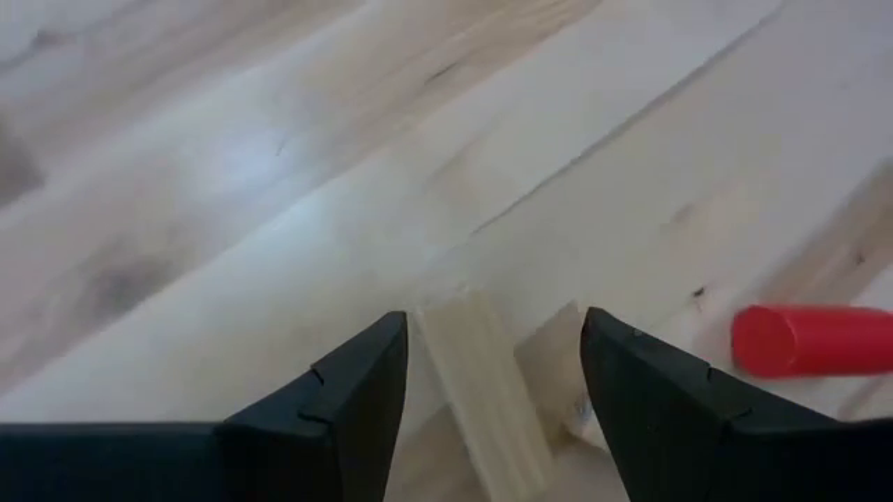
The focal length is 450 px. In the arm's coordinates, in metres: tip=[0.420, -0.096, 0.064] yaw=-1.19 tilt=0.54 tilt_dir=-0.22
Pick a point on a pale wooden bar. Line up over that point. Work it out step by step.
Pale wooden bar: at (480, 398)
Where the gripper would land: (435, 323)
Gap right in the image ≈ 0.017 m
Gap up in the image ≈ -0.026 m
Image right, in the arm's axes = (cos(yaw), sin(yaw)) = (cos(-1.19), sin(-1.19)) = (0.372, -0.928)
Image up, in the arm's axes = (-sin(yaw), cos(yaw)) = (0.928, 0.372)
Move = gap right × image right + gap up × image up = 0.017 × (0.372, -0.928) + (-0.026) × (0.928, 0.372) = (-0.018, -0.025) m
New position = tip + move = (0.420, -0.096) + (-0.018, -0.025) = (0.402, -0.121) m
Length of the move = √((-0.018)² + (-0.025)²) = 0.031 m
Already lined up (within 0.02 m)? 0.031 ≥ 0.02, so no
